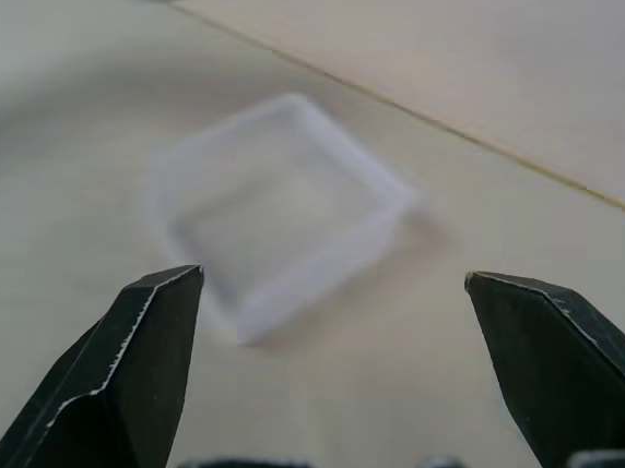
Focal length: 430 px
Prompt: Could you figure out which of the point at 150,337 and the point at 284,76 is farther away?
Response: point at 284,76

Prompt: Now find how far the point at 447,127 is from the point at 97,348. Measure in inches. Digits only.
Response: 10.5

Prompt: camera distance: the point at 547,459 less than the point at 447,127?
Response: yes

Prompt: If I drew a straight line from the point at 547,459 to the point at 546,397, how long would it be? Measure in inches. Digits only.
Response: 0.4

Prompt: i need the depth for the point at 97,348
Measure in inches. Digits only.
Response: 2.4

